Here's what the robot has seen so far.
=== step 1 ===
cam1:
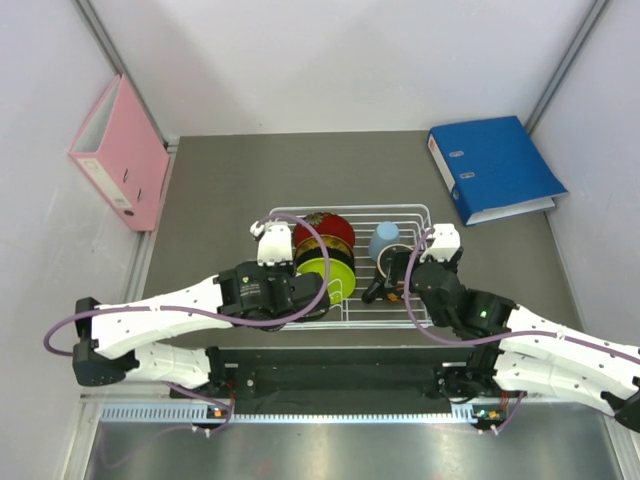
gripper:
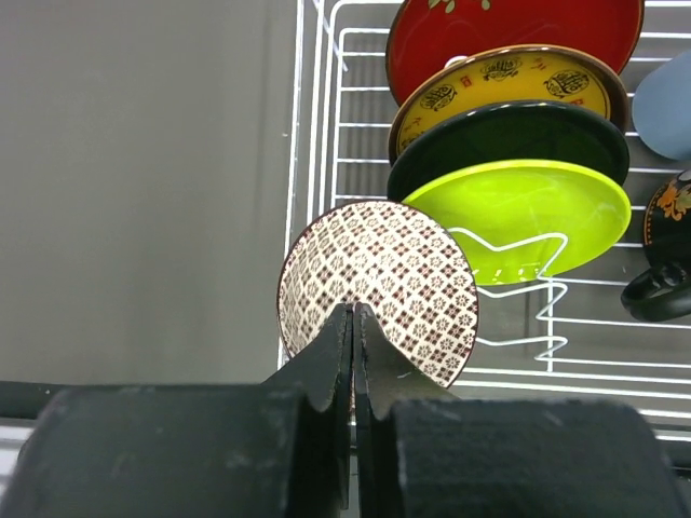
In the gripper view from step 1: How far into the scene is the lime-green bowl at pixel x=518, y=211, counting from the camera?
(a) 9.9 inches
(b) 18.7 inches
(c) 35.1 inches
a
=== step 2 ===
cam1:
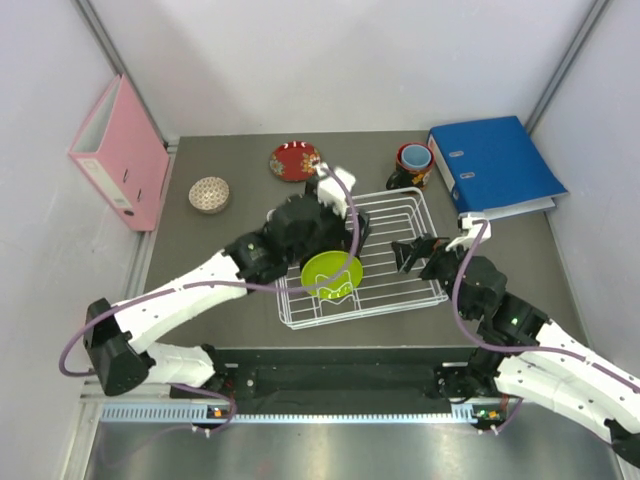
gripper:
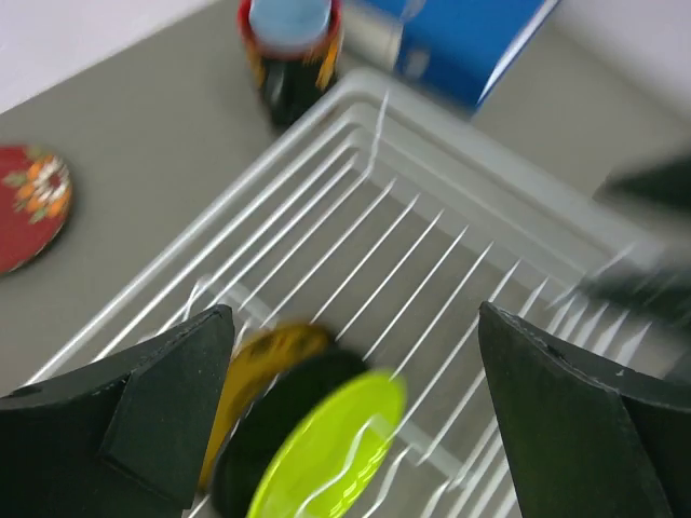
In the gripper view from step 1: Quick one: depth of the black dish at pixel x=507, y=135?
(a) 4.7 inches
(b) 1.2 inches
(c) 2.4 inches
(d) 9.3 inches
d
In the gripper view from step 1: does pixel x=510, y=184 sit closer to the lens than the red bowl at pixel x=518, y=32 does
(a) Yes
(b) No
a
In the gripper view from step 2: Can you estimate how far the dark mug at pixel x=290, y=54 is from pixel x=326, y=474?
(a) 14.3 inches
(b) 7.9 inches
a
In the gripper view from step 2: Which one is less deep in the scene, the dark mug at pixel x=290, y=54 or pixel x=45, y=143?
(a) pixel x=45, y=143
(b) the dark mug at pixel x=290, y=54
b
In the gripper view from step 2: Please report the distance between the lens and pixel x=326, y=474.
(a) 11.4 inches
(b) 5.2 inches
a
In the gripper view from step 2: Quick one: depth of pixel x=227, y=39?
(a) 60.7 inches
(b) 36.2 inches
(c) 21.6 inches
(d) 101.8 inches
c
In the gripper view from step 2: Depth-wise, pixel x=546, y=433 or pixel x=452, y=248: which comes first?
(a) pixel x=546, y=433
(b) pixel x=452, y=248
a
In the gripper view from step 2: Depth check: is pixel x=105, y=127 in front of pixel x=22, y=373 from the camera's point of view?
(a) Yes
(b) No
b
